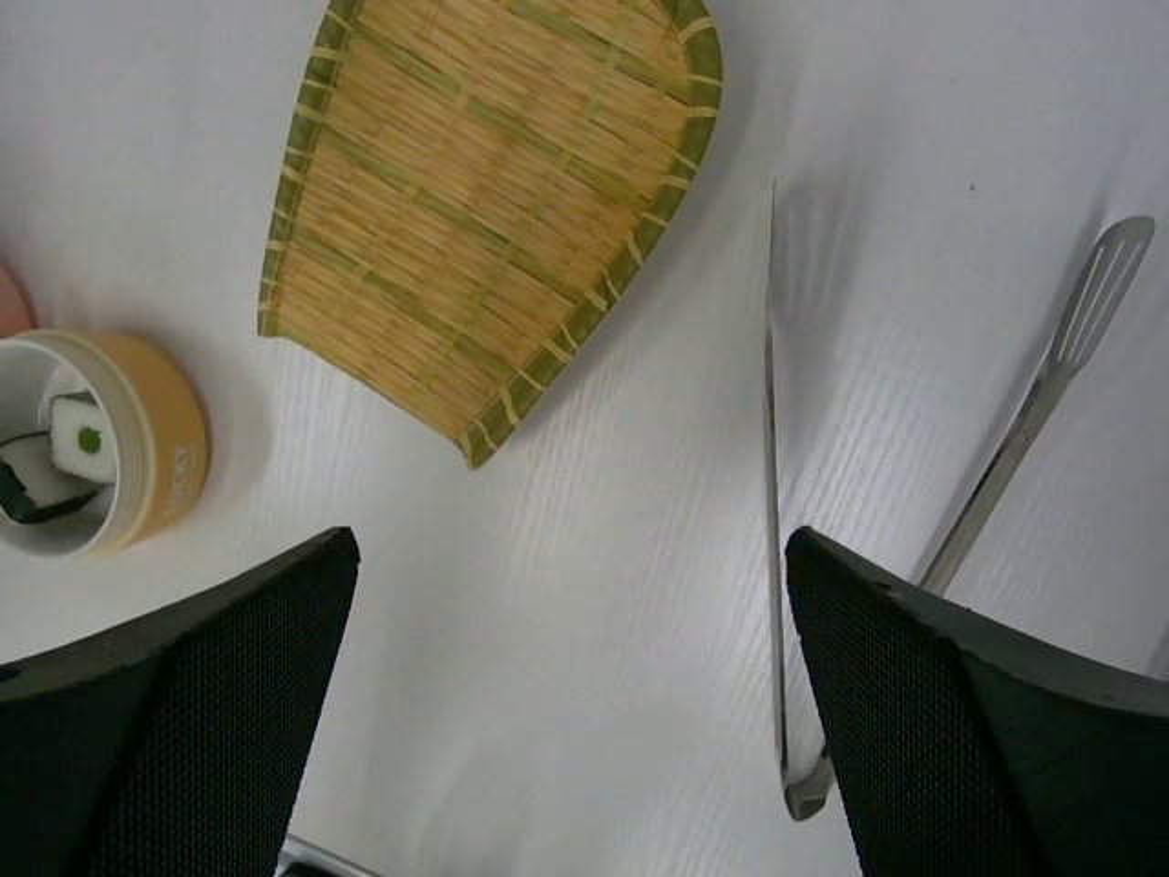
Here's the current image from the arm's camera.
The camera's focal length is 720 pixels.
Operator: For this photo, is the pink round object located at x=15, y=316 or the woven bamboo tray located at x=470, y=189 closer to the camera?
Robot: The woven bamboo tray
